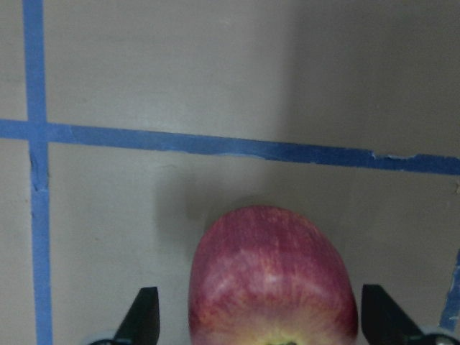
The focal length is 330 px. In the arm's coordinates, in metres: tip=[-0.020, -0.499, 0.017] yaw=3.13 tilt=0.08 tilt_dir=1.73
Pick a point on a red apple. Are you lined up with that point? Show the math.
Red apple: at (270, 282)
Where the gripper would land: (257, 293)
Offset right in the picture ~ 0.002 m
Offset up in the picture ~ 0.023 m
Picture right, in the arm's axes = (cos(yaw), sin(yaw)) = (cos(3.13), sin(3.13)) = (-1.000, 0.012)
Picture up, in the arm's axes = (-sin(yaw), cos(yaw)) = (-0.012, -1.000)
Move = offset right * picture right + offset up * picture up = 0.002 * (-1.000, 0.012) + 0.023 * (-0.012, -1.000) = (-0.002, -0.023) m
New position = tip + move = (-0.020, -0.499) + (-0.002, -0.023) = (-0.022, -0.522) m
Length of the move = sqrt((-0.002)**2 + (-0.023)**2) = 0.023 m
Lined up (within 0.02 m)? 0.023 >= 0.02, so no
